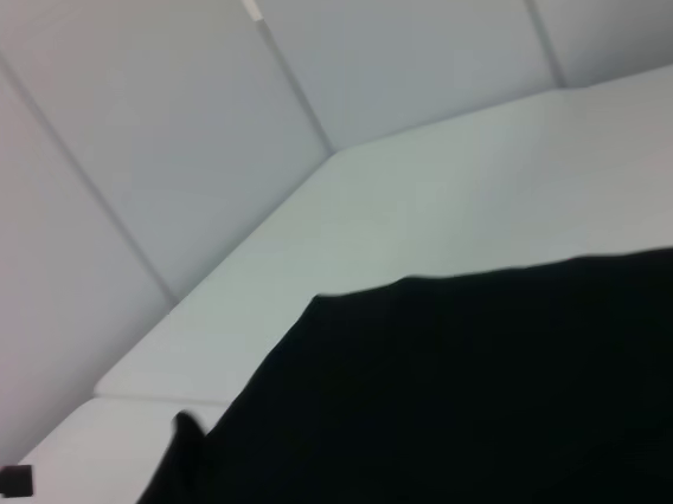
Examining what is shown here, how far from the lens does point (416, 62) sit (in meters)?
0.99

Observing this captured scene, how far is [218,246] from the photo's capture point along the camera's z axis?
102.5cm

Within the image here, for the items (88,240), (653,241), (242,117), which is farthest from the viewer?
(242,117)

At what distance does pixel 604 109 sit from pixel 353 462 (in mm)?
519

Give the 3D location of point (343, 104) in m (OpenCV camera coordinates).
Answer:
(0.010, -0.226, 1.101)

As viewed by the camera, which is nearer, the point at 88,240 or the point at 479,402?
the point at 479,402

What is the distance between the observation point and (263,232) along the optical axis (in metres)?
1.02

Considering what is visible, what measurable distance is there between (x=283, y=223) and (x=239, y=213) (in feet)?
0.27

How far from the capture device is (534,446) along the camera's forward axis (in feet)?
1.39

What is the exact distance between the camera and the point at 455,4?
912mm

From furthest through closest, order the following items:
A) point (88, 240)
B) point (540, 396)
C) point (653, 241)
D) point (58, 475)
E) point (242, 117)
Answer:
point (242, 117), point (88, 240), point (58, 475), point (653, 241), point (540, 396)

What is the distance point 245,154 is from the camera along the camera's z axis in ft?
3.48

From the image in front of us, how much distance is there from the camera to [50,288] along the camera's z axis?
86.2 cm

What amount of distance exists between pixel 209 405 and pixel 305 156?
0.56m

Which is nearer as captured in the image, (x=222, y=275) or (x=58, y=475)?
(x=58, y=475)

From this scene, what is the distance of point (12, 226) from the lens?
833 mm

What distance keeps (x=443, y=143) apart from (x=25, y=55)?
0.52 m

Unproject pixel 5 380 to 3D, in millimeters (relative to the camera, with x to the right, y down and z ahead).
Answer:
(-380, 148, 825)

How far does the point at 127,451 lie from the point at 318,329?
211 millimetres

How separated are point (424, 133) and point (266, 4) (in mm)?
299

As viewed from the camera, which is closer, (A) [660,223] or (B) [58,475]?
(A) [660,223]

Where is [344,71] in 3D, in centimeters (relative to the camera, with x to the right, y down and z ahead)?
(1.1, -26.6, 106.0)

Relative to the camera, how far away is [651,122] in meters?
0.72
